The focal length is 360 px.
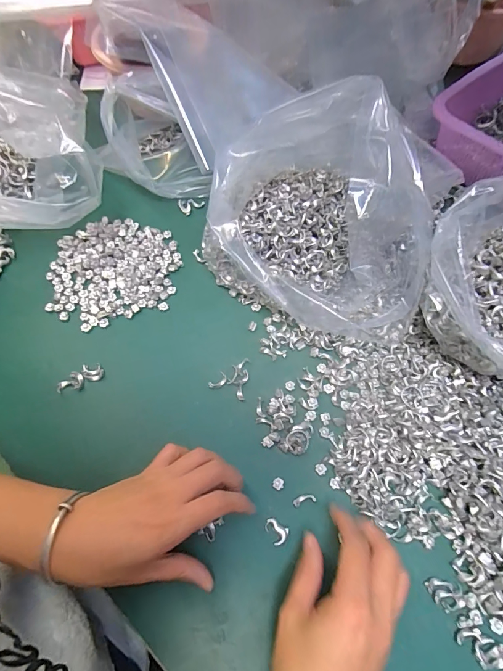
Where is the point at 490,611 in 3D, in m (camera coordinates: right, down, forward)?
(0.177, 0.204, 0.266)

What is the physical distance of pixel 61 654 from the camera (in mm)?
219

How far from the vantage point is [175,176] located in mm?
444

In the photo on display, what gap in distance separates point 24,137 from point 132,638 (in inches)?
19.50

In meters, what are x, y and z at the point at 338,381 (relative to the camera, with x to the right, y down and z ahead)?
(0.084, 0.044, 0.344)

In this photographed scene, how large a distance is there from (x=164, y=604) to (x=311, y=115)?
1.314ft

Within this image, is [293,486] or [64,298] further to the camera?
[64,298]

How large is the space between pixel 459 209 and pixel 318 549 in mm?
283

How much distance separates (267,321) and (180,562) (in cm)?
22.4

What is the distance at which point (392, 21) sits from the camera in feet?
1.382

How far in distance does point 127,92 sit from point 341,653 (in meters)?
0.514

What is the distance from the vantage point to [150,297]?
15.20 inches

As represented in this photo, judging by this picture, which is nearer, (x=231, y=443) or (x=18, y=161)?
(x=231, y=443)

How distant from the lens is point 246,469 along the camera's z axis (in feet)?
1.032

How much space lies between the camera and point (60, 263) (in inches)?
15.92

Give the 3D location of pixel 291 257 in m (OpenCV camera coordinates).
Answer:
(0.041, -0.079, 0.364)

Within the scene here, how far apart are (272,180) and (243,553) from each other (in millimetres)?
357

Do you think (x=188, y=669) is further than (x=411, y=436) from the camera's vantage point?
No

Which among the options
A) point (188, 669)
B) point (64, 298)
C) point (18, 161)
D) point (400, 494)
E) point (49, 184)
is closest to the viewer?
point (188, 669)

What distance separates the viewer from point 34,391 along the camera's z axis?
1.109 ft

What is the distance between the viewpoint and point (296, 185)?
36.9cm

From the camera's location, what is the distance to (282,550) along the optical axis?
0.934 ft

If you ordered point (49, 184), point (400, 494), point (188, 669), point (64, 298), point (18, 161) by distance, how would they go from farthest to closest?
point (18, 161) → point (64, 298) → point (49, 184) → point (400, 494) → point (188, 669)
